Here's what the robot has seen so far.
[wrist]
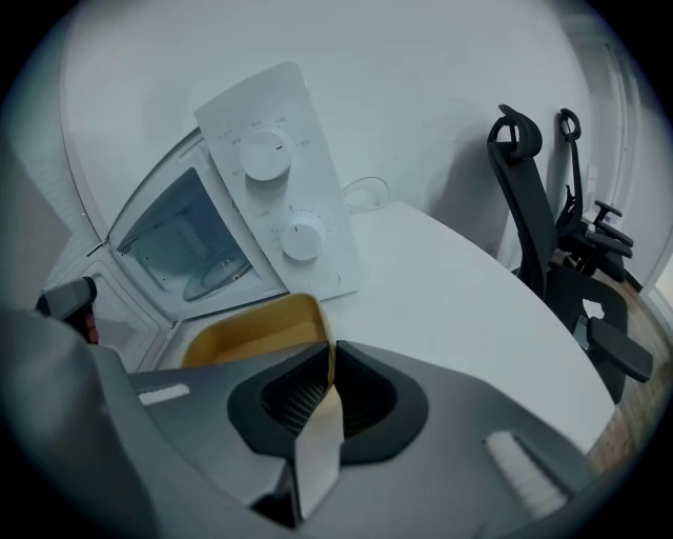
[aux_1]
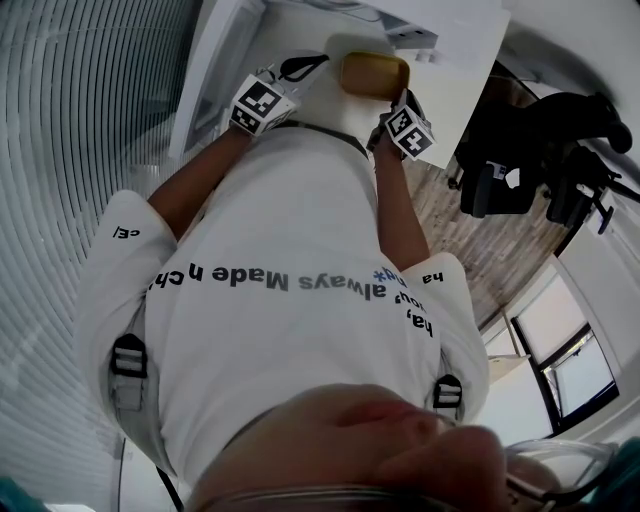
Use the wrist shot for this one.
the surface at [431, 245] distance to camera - 28.4 cm
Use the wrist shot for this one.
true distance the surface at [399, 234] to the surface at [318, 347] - 31.1 cm
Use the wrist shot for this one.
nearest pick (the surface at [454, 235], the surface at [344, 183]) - the surface at [454, 235]
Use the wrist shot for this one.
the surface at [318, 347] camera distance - 9.5 cm
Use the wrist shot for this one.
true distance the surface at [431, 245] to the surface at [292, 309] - 27.8 cm
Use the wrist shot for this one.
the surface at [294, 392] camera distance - 7.3 cm
